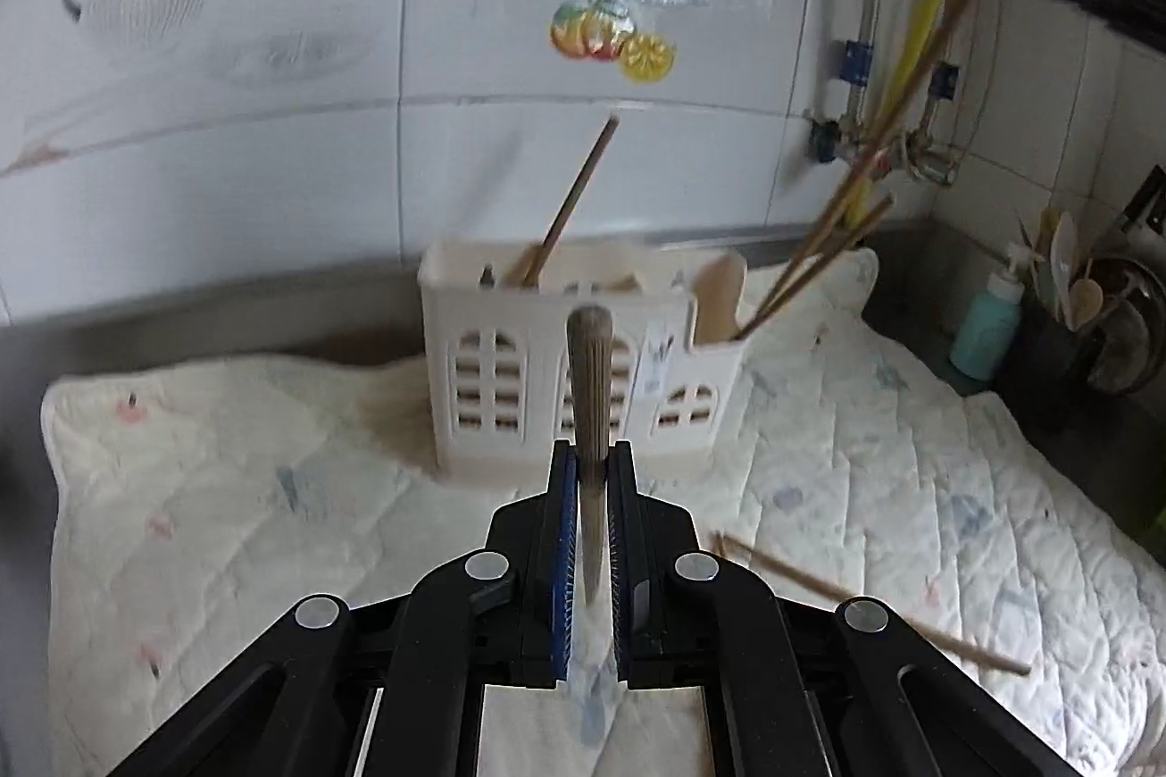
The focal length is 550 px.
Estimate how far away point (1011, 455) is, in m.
0.391
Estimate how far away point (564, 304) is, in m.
0.282
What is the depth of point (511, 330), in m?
0.287
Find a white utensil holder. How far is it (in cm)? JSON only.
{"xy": [497, 355], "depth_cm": 29.5}
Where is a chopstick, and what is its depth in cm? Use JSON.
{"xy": [725, 541], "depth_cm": 31.9}
